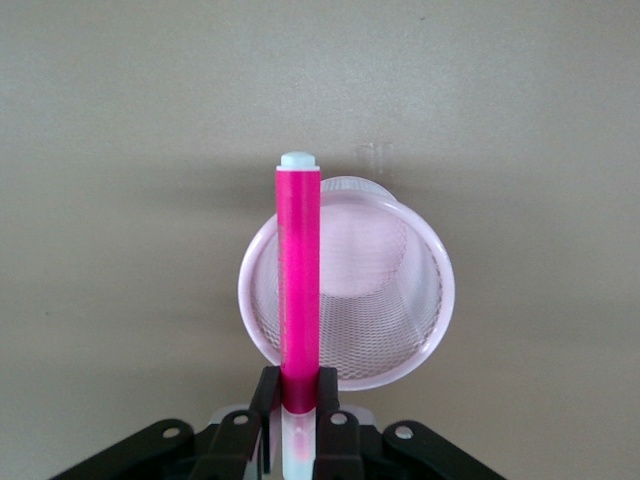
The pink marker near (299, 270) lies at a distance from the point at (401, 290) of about 10.9 cm.
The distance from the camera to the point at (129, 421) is 29.6 cm.
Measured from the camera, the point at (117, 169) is 24.4 cm away.
